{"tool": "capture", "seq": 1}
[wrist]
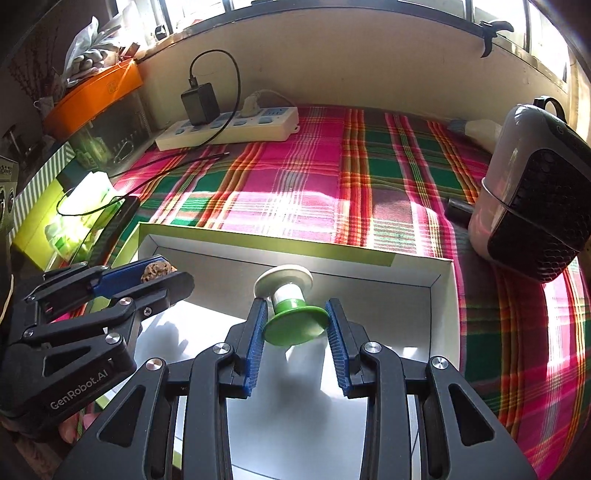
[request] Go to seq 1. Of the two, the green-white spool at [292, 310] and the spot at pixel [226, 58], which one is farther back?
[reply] the spot at pixel [226, 58]
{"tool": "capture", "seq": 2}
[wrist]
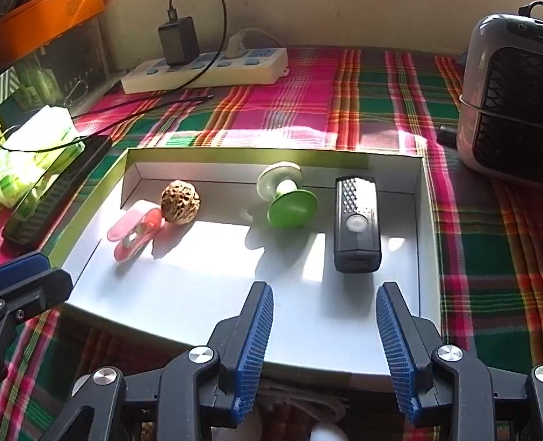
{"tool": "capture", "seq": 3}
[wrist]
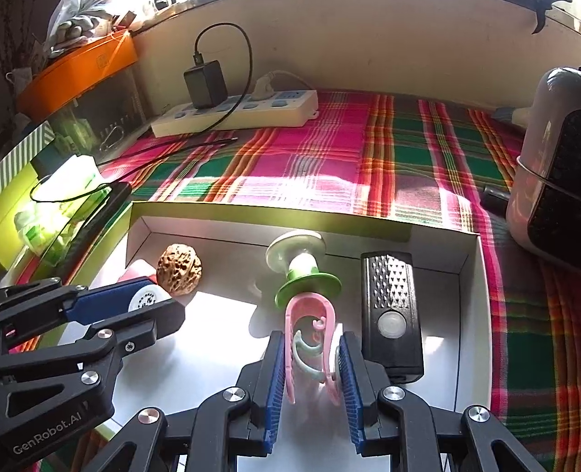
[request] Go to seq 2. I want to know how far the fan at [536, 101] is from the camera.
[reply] 16 cm
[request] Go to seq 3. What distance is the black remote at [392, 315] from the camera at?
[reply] 12 cm
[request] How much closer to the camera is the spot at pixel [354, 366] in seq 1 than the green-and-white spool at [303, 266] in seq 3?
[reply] 6 cm
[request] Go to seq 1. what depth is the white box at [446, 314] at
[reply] 11 cm
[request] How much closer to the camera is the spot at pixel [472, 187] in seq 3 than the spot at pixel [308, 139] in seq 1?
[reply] 7 cm
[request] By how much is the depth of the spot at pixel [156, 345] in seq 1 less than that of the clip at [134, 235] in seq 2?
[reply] 9 cm
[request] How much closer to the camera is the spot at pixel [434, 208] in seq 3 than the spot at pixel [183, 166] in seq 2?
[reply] 7 cm
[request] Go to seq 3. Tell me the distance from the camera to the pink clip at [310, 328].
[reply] 12 cm
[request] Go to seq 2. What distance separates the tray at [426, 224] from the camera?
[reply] 18 cm
